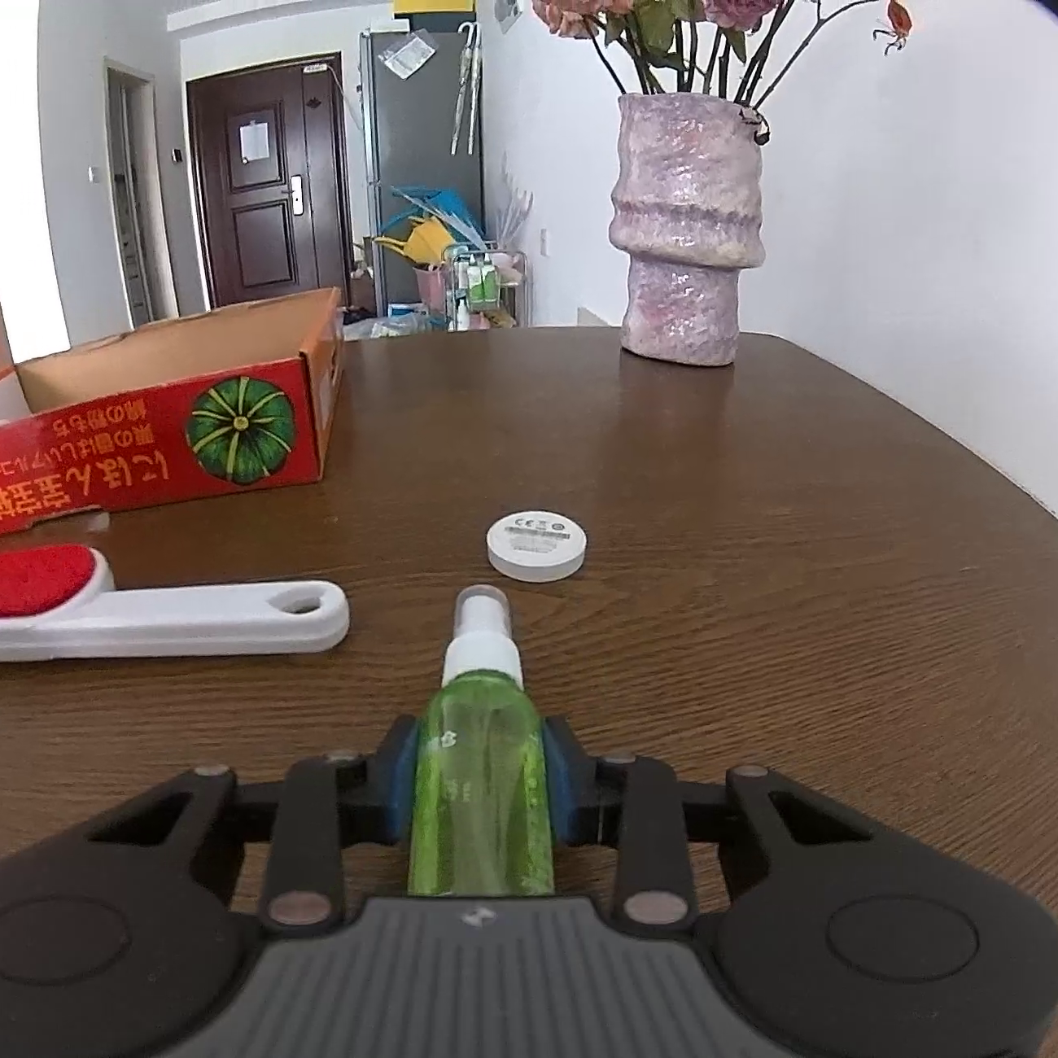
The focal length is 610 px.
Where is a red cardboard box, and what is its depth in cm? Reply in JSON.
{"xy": [121, 456], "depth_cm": 27.6}
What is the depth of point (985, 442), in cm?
35.7
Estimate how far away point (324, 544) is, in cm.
26.4
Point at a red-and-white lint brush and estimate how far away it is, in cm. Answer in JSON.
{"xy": [113, 611], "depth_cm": 19.5}
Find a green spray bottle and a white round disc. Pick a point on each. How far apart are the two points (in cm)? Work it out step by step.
Green spray bottle: pixel (483, 774), depth ≈ 11.0 cm
White round disc: pixel (538, 546), depth ≈ 24.2 cm
Difference across the image ≈ 5.6 cm
Depth difference = 24.2 - 11.0 = 13.2 cm
Total distance = sqrt(difference across the image^2 + depth difference^2) = sqrt(5.6^2 + 13.2^2) = 14.3 cm
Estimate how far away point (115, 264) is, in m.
2.532
